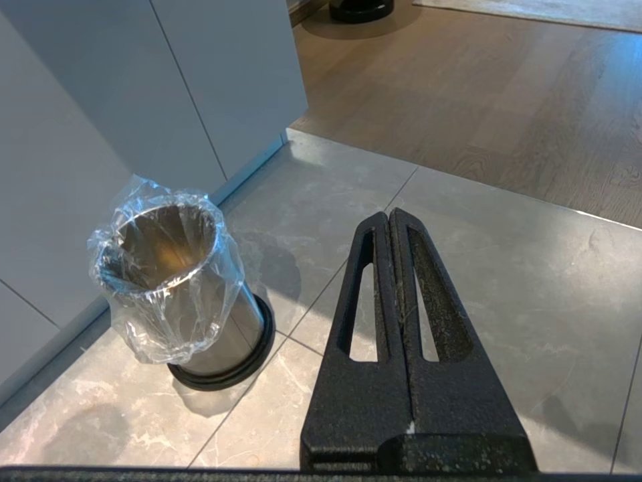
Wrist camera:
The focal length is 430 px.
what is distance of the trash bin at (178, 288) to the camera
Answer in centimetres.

64.9

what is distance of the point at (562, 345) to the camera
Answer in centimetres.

76.3

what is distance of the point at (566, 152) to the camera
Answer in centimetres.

110.5

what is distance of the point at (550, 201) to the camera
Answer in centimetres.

100.1

